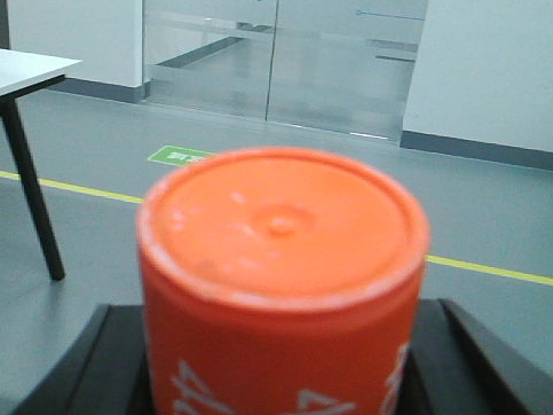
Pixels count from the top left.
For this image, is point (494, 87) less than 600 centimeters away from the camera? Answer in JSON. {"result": true}
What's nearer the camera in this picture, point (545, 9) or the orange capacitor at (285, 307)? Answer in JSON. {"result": "orange capacitor at (285, 307)"}
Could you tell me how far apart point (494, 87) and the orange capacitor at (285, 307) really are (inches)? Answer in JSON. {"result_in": 136.6}
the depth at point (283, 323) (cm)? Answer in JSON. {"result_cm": 7.1}
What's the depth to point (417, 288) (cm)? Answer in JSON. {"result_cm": 8.1}
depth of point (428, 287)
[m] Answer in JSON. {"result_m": 2.024}
